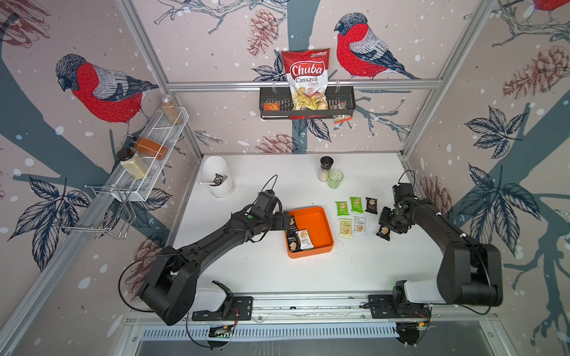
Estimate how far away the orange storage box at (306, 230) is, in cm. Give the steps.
Edges: (284, 234), (329, 227)
Real size ≈ 19.8 cm
Apparent size = √((329 - 284)² + (234 - 227)²) = 46 px
Focal length ≈ 220 px
Distance = focal length · real size / apparent size = 220 · 19.8 / 46 = 94.7 cm
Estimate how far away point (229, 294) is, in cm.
64.7
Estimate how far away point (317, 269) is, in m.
0.85
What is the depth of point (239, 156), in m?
1.22
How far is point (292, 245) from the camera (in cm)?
85.8
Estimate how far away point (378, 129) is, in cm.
118.1
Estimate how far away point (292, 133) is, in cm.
118.7
